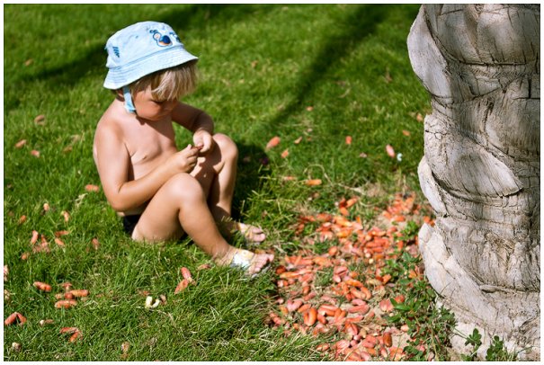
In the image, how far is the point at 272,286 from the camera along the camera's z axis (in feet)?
10.0

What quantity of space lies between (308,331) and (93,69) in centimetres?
318

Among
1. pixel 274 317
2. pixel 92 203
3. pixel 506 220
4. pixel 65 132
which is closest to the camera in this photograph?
pixel 506 220

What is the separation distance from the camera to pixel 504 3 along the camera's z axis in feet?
6.51

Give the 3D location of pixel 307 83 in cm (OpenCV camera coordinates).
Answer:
(25, -71, 474)

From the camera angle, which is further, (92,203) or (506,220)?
(92,203)

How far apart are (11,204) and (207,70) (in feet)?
6.68

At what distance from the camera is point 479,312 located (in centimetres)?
261

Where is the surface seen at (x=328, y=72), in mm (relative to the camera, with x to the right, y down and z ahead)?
(413, -803, 4848)

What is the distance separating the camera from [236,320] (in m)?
2.81

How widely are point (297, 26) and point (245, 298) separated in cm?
327

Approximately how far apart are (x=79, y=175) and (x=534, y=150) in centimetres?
253

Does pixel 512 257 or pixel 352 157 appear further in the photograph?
pixel 352 157

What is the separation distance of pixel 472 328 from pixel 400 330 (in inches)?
12.8

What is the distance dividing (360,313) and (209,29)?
353 cm

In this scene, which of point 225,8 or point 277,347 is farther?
point 225,8

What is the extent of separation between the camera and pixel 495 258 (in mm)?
2469

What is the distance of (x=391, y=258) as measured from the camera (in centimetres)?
324

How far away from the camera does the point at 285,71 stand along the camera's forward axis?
16.2 ft

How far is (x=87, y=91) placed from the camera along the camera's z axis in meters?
4.88

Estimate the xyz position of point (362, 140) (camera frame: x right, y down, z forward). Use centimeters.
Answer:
(55, -25, 400)

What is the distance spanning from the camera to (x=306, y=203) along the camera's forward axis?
3652 mm

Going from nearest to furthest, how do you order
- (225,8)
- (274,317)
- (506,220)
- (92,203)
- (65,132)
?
(506,220)
(274,317)
(92,203)
(65,132)
(225,8)
